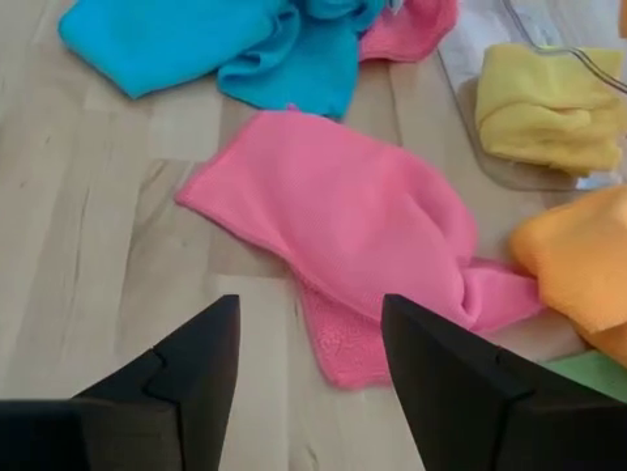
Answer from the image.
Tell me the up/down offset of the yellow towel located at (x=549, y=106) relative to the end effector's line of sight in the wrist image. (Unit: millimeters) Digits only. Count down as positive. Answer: -37
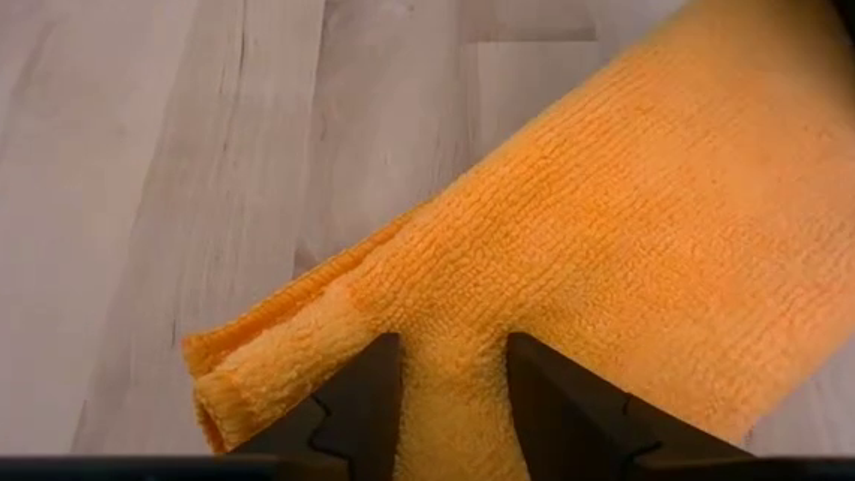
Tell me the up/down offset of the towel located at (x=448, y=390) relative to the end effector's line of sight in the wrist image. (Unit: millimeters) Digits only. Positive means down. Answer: 6
